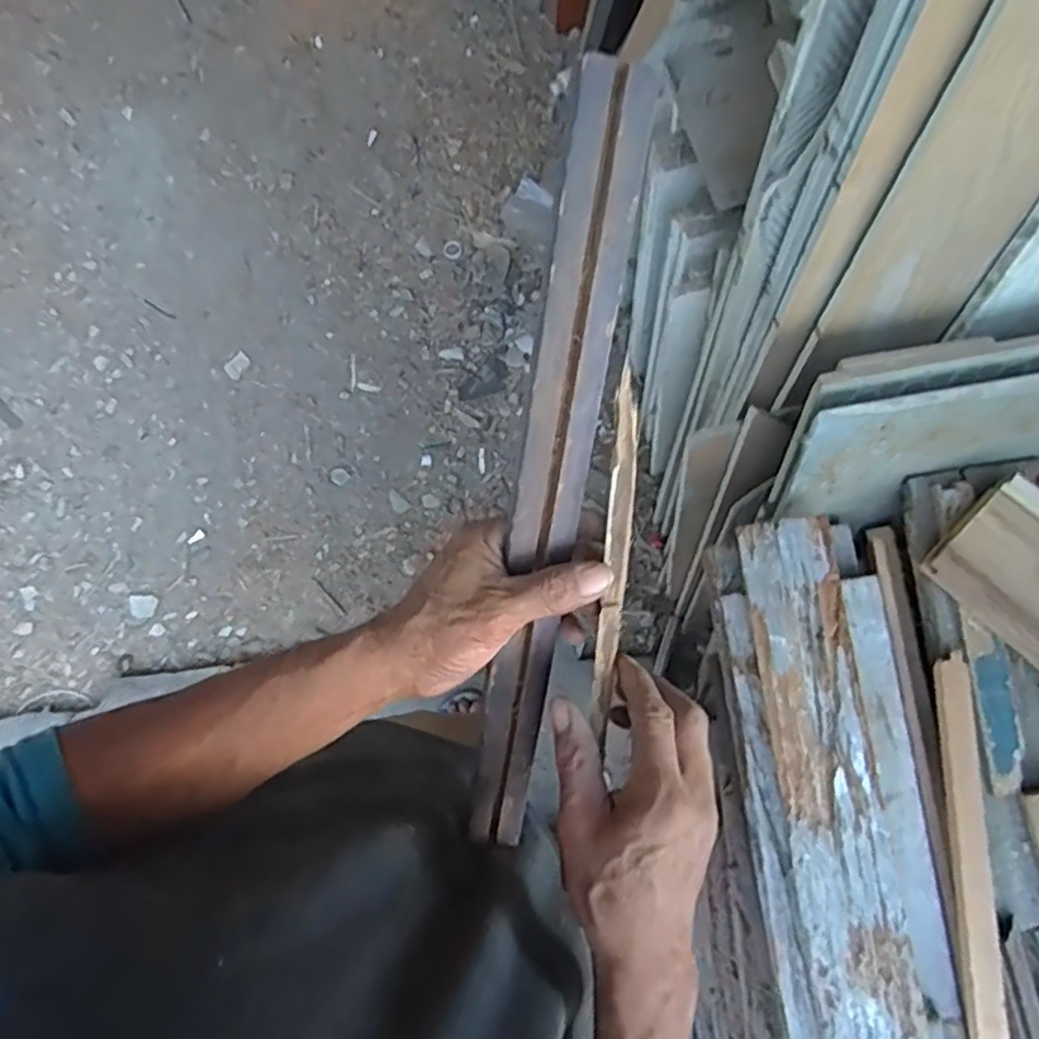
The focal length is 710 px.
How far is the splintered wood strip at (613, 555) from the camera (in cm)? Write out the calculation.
Opposite edges: (631, 368), (600, 744)
Actual span ~ 20.8 cm
Span in pixels = sqrt((631 - 600)**2 + (744 - 368)**2) = 377 px
Distance = focal length * actual span / span in pixels = 710 * 20.8 / 377 = 39.2 cm
